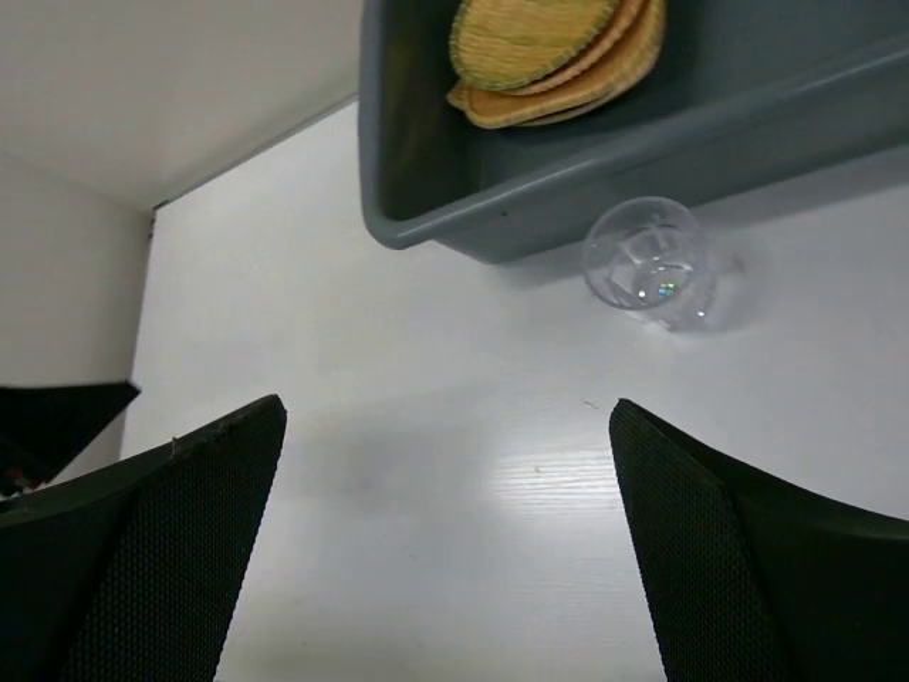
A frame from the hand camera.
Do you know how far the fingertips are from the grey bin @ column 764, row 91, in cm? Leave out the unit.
28

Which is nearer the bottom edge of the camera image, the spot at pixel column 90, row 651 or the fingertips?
the spot at pixel column 90, row 651

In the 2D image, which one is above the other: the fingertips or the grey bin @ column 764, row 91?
the grey bin @ column 764, row 91

